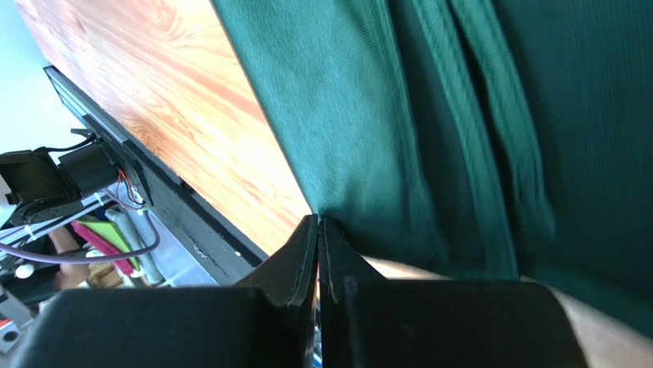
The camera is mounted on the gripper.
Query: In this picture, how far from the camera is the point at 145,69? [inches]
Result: around 9.8 in
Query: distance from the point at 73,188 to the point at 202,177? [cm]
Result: around 28.8 cm
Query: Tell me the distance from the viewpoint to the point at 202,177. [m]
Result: around 0.279 m
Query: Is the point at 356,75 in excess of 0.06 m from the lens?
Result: yes
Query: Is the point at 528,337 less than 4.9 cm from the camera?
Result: yes
